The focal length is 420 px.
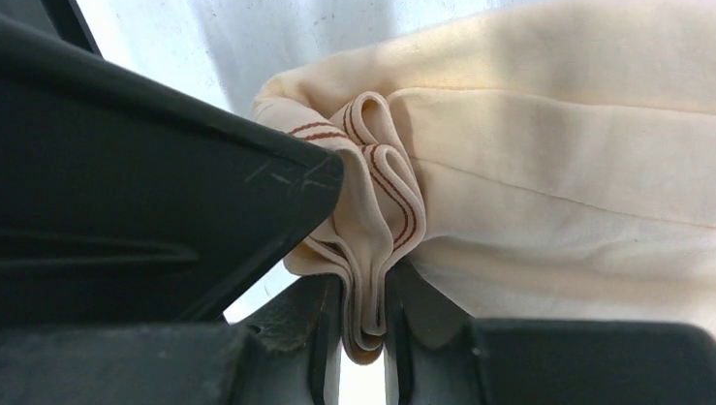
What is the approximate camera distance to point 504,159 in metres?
0.105

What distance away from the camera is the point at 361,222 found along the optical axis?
11.0 centimetres

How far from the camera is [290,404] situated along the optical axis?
0.175 ft

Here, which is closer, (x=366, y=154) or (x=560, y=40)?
(x=560, y=40)

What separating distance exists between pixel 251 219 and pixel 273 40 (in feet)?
0.271

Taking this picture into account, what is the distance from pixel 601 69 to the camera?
0.087 metres

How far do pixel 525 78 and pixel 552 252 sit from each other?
4.7cm

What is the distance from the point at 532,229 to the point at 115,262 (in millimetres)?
93

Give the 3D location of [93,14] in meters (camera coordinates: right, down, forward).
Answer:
(-0.116, -0.083, 0.186)

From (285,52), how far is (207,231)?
8.5 cm

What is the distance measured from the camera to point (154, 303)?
0.068 m

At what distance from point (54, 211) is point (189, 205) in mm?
18

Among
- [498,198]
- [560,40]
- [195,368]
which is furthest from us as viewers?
[498,198]

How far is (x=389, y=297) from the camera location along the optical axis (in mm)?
97

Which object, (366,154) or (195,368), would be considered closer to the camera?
(195,368)

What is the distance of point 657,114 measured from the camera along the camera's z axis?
0.085 metres

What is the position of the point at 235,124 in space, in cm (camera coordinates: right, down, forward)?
(-1.9, -1.2, 6.7)

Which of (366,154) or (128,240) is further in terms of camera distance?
(366,154)

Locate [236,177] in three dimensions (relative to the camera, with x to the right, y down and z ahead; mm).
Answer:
(-20, -4, 71)

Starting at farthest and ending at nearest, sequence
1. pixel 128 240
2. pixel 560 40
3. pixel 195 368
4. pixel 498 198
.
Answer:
pixel 498 198, pixel 560 40, pixel 128 240, pixel 195 368

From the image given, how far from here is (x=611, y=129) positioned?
0.090 metres

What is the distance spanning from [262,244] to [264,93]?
0.062 meters

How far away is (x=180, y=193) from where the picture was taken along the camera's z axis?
6.5 centimetres
